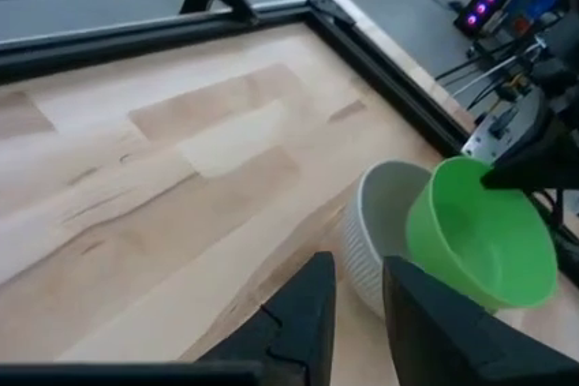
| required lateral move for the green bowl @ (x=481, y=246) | right |
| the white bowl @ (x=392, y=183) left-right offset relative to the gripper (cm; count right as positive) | 5 |
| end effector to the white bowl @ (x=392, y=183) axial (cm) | 27 |
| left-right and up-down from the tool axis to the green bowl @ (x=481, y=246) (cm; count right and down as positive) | [12, 11] |
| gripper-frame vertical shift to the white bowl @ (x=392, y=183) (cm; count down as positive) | 7 |
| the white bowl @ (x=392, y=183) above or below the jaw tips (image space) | above |
